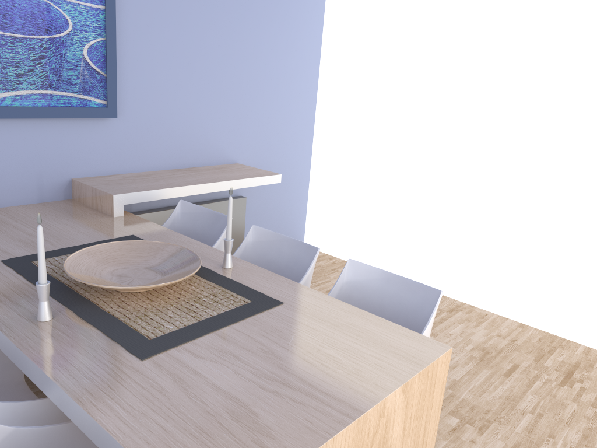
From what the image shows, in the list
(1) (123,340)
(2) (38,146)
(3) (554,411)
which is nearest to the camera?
(1) (123,340)

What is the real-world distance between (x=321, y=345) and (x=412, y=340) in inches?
12.3

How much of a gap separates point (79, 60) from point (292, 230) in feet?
7.79

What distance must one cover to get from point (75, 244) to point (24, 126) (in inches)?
34.6

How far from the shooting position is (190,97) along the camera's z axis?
3486 millimetres

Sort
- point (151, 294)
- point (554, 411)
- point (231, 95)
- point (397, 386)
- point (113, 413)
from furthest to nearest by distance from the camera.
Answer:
point (231, 95) → point (554, 411) → point (151, 294) → point (397, 386) → point (113, 413)

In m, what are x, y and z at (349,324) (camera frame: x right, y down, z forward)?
(0.18, 0.34, 1.78)

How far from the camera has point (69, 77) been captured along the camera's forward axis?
9.13ft

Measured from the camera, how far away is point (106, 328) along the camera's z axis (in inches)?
63.2

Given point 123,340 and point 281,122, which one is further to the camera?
point 281,122

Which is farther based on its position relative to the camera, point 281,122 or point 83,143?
point 281,122

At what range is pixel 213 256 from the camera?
7.57 feet

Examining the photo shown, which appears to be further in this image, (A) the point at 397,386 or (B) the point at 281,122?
(B) the point at 281,122

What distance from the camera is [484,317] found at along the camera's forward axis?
143 inches

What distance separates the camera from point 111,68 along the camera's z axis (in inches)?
116

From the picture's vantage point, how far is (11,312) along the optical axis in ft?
5.43

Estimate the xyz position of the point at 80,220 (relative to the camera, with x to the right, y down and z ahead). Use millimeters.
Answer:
(-1118, -16, 2647)

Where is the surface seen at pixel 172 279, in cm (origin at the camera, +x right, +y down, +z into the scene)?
(-47, 20, 192)

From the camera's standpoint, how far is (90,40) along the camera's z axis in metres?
2.82

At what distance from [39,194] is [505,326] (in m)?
3.05

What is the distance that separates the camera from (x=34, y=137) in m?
2.79

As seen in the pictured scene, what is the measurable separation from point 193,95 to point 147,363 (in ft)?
7.97

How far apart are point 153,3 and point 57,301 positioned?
210cm
